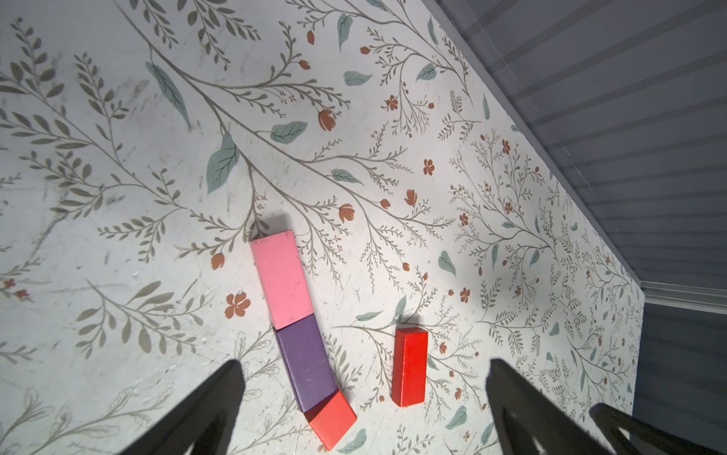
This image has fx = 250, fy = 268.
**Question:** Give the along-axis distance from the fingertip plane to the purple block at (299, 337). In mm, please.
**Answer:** 66 millimeters.

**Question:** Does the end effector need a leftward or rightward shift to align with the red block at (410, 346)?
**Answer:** Right.

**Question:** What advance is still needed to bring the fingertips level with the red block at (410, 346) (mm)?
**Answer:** 98 millimeters.

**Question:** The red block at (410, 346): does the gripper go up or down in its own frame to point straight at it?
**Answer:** Down.

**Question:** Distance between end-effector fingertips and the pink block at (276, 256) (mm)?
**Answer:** 104 millimeters.

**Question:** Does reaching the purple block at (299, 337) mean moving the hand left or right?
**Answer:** Left.

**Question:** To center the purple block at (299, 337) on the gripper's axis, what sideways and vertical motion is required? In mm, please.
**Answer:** 45 millimeters to the left, 59 millimeters down.

